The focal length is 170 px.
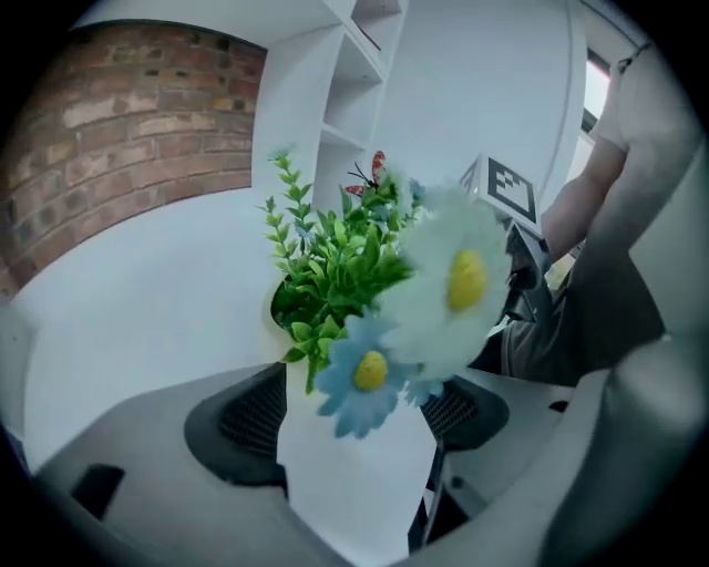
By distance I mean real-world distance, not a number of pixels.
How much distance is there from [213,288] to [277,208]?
0.955 ft

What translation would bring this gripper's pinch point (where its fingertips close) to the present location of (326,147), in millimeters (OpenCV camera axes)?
(-117, -549, 404)

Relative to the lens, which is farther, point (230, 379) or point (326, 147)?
point (326, 147)

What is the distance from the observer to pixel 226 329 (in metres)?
0.178

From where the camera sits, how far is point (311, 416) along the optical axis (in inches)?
5.22

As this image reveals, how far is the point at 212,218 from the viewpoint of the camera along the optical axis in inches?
13.32

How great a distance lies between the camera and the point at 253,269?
0.270 m

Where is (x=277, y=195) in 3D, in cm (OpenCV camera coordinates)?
(-20.8, -23.1, 39.2)

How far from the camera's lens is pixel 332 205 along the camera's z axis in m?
0.628

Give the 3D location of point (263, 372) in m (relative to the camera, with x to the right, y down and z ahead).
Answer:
(-0.041, 0.040, 0.063)

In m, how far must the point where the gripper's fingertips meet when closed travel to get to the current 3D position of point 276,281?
0.216

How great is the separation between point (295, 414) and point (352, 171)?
667 millimetres

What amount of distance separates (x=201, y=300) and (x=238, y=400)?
9.51 inches

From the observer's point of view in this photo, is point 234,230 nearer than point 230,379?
No

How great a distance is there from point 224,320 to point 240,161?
0.518m

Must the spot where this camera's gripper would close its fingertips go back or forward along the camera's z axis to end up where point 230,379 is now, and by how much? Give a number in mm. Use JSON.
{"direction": "back", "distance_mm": 60}

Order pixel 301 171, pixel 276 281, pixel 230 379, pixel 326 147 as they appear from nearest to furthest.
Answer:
pixel 230 379 → pixel 276 281 → pixel 301 171 → pixel 326 147

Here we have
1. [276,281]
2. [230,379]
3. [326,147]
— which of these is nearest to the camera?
[230,379]

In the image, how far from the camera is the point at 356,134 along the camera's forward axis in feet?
1.509

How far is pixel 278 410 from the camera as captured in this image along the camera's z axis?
65 mm

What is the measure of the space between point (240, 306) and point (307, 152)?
34.0 cm

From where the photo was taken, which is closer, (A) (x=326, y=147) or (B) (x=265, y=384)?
(B) (x=265, y=384)

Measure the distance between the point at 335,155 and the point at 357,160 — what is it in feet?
0.291

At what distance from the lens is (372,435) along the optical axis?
130 millimetres

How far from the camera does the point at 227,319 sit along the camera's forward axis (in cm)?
18.9

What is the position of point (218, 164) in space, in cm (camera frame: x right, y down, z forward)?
(-39.7, -34.1, 34.2)
